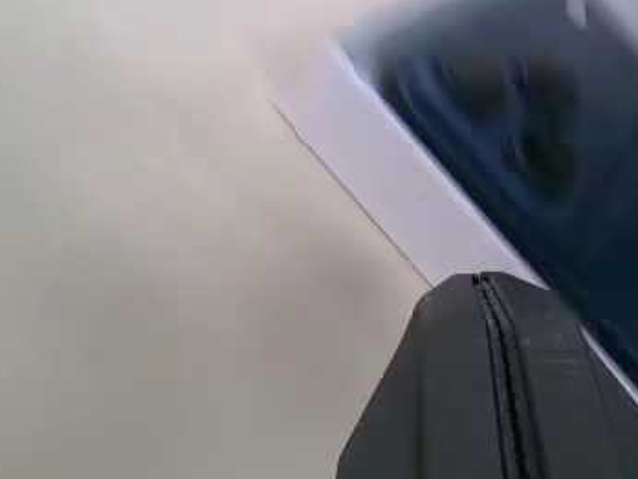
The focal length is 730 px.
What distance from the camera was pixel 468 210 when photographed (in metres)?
0.12

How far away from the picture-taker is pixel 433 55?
135 mm

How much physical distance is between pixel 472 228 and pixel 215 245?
0.142ft

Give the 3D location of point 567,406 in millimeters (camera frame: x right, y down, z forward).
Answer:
(23, 15, 65)

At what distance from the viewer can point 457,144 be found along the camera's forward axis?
0.415 feet

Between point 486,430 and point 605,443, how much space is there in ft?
0.04

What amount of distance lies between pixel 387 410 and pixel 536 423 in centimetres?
1.5

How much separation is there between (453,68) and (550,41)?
31 mm

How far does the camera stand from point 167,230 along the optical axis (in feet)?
0.40

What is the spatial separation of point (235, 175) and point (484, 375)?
76 millimetres

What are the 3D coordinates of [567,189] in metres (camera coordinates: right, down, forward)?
(0.046, -0.009, 0.129)

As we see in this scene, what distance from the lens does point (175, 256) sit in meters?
0.12

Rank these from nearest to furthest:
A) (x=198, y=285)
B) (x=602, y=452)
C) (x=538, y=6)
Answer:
(x=602, y=452) → (x=198, y=285) → (x=538, y=6)

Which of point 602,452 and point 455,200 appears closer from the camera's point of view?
point 602,452

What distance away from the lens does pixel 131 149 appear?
0.13 meters

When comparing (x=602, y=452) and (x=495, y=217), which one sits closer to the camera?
(x=602, y=452)

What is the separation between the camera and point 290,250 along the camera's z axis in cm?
13.0

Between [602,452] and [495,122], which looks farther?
[495,122]

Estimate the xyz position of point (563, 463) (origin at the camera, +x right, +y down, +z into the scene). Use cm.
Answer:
(2.1, 1.9, 5.9)

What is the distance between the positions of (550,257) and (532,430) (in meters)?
0.06

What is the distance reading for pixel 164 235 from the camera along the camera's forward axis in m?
0.12

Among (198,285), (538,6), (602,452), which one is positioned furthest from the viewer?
(538,6)

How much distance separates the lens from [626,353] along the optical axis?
0.12m
